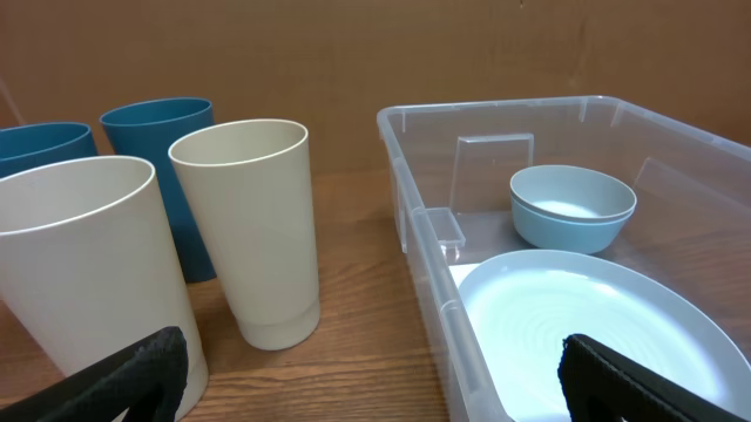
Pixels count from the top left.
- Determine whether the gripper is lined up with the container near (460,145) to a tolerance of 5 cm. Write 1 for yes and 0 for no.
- 0
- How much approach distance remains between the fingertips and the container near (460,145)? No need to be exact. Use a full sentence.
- The forward offset of the container near (460,145) from the gripper's fingertips along the gripper's axis is 36 cm.
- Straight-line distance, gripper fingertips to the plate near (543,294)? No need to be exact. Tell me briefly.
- Distance from the fingertips to the plate near (543,294): 27 cm.
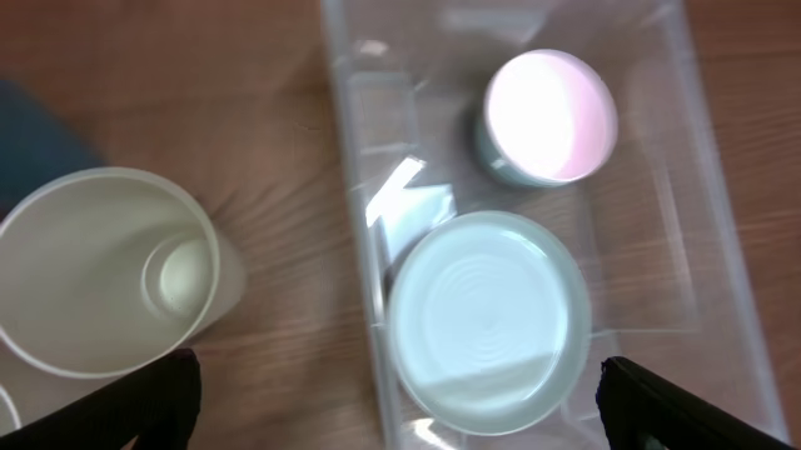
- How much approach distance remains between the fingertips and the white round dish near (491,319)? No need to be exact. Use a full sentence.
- The forward offset of the white round dish near (491,319) from the gripper's fingertips along the gripper's axis is 22 cm.
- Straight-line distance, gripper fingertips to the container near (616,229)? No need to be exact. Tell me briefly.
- Distance from the fingertips to the container near (616,229): 41 cm.
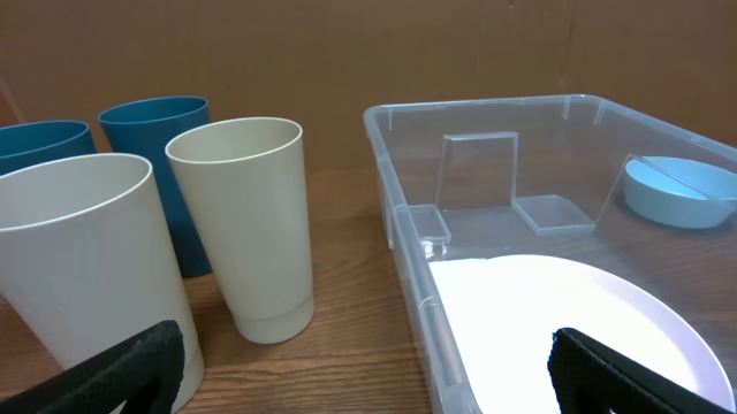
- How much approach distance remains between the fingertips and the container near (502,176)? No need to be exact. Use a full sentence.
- The forward offset of the container near (502,176) from the gripper's fingertips along the gripper's axis is 37 cm.
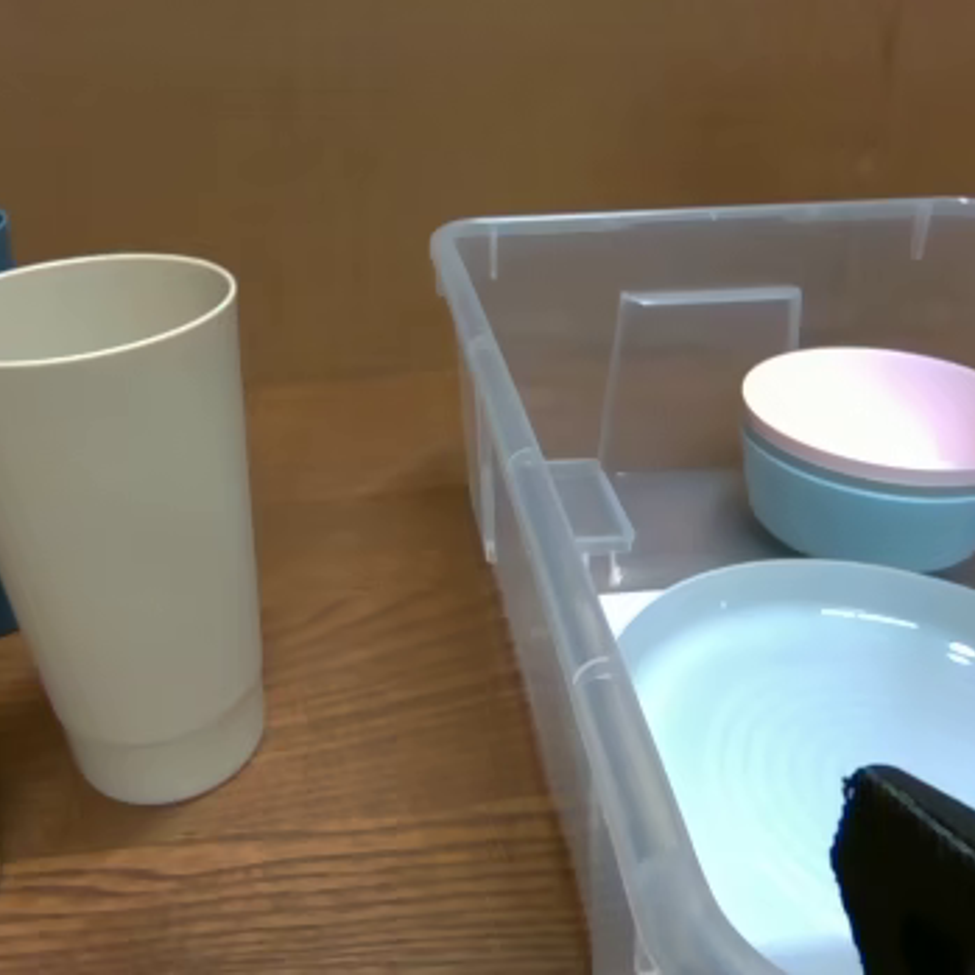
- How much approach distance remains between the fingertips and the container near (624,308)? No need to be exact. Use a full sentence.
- The forward offset of the container near (624,308) from the gripper's fingertips along the gripper's axis is 36 cm.
